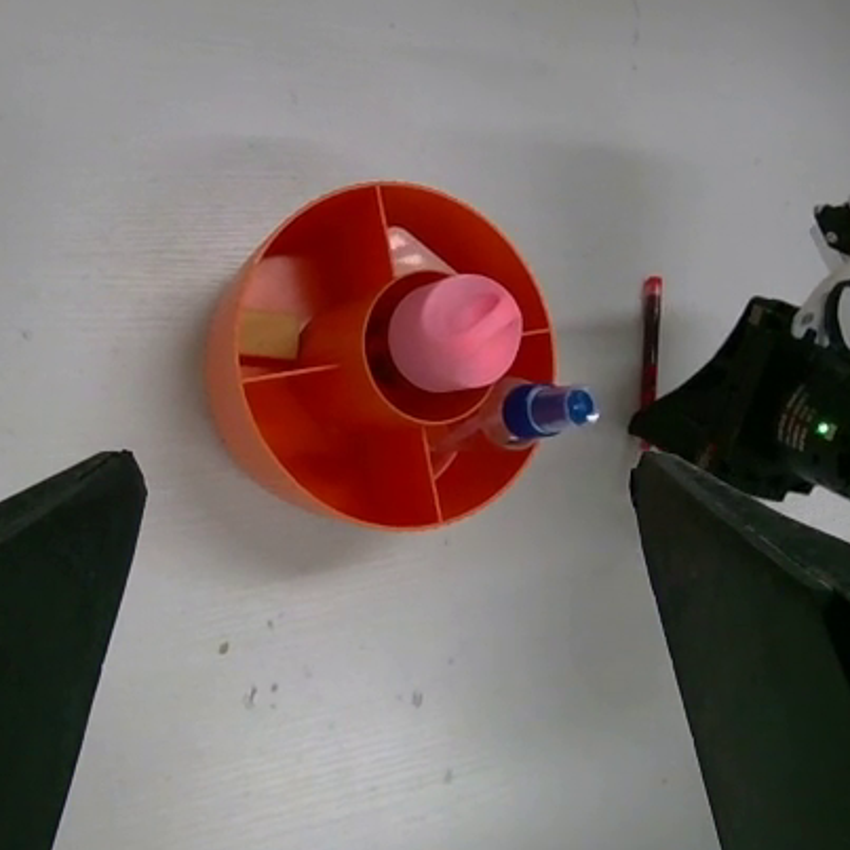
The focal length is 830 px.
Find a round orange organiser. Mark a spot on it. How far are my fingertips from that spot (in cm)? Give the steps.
Where the fingertips would meet: pixel (386, 469), depth ≈ 14.9 cm
Round orange organiser: pixel (317, 414), depth ≈ 38.4 cm
Forward = object depth - fingertip depth = 38.4 - 14.9 = 23.5 cm
Right of the fingertips ≈ -4.2 cm
Down from the fingertips ≈ 0.0 cm
Straight-line distance = sqrt(forward^2 + right^2 + down^2) = sqrt(23.5^2 + (-4.2)^2 + 0.0^2) = 23.9 cm
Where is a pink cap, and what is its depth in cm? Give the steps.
Position in the image: (458, 325)
Edges: (389, 333), (522, 333)
Span in pixels = 522 - 389 = 133 px
Actual span ≈ 4.9 cm
Distance = focal length * actual span / span in pixels = 830 * 4.9 / 133 = 30.6 cm
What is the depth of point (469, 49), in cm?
48.9
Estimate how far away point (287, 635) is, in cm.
41.0
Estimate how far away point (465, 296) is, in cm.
29.5
